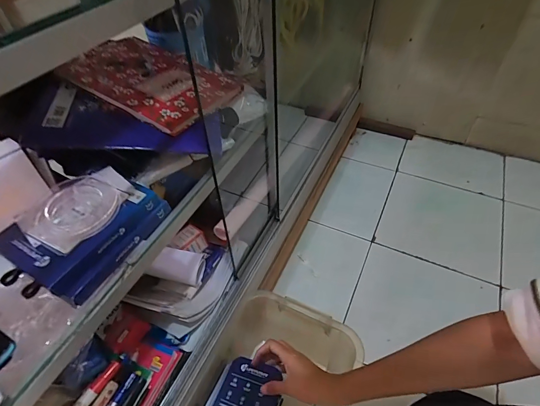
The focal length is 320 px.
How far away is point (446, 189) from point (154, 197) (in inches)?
36.40

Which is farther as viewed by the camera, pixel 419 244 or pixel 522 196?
pixel 522 196

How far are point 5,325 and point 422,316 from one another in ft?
2.51

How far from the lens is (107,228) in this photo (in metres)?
0.33

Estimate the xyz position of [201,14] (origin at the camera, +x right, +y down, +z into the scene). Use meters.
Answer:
(-0.101, -0.280, 0.484)

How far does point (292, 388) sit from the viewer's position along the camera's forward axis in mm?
428

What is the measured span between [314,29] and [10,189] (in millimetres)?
627

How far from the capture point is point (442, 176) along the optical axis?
1023 mm

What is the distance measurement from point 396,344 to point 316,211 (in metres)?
0.38

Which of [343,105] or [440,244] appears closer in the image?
[440,244]

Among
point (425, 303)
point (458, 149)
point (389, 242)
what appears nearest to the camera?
point (425, 303)

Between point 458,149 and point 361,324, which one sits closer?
point 361,324

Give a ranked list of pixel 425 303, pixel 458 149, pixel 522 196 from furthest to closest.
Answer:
pixel 458 149 > pixel 522 196 > pixel 425 303

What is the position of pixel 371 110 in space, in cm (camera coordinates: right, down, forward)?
(35.4, -32.2, 113.0)

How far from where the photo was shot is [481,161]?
1.10 meters

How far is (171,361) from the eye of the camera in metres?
0.49

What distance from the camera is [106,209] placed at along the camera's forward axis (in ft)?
1.11

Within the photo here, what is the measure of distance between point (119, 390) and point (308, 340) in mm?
352

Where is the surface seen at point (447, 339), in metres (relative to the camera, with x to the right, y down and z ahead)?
(0.200, 0.153, 0.365)

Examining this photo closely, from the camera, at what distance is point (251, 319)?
2.166 ft

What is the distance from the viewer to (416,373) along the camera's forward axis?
37.7 centimetres

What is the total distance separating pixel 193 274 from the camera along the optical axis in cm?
53.9

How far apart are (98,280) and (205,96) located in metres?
0.26
